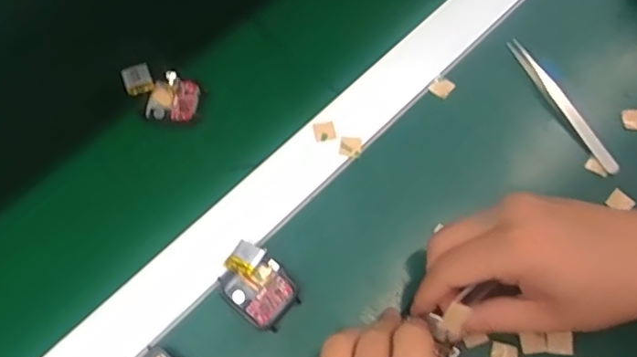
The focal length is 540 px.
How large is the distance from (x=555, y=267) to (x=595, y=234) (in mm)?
29

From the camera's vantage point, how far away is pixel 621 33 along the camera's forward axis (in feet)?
1.391

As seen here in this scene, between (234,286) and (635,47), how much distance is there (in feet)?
1.138

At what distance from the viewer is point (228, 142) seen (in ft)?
3.684

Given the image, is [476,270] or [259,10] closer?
[476,270]

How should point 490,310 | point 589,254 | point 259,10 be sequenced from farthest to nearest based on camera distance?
point 259,10, point 490,310, point 589,254

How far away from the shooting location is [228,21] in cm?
103.2

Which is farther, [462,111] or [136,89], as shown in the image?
[462,111]

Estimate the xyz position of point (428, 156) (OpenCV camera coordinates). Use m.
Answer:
(0.101, -0.020, 0.504)

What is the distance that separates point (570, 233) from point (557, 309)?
0.043 meters

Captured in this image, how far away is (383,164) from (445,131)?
69mm

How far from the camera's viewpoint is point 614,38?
0.422m

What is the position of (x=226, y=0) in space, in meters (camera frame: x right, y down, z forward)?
(-0.173, -0.333, 1.013)

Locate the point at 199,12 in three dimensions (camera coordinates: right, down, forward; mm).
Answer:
(-223, -311, 1012)

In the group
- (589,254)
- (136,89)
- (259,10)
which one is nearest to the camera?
(589,254)

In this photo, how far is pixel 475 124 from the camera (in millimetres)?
467

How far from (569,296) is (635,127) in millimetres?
178

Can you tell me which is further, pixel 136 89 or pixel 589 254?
pixel 136 89

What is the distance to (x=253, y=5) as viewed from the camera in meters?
1.027

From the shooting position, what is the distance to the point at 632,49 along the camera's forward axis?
0.417 m

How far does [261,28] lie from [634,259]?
35.00 inches

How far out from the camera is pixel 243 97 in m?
1.105

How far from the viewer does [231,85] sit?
1.090 meters
